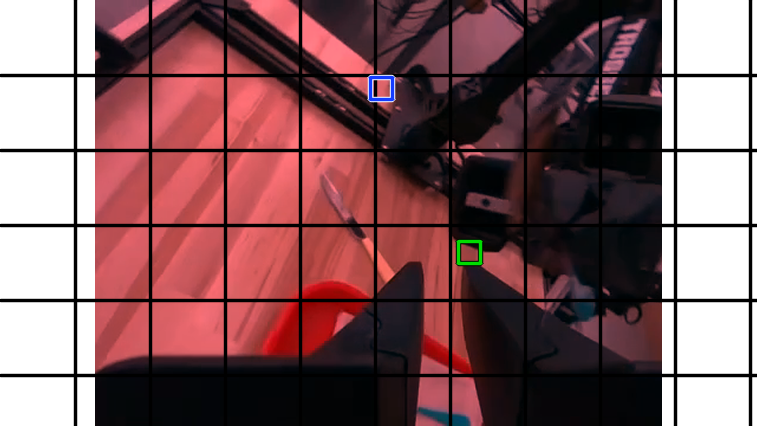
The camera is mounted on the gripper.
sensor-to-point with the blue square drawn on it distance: 70.4 cm
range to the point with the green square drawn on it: 64.4 cm
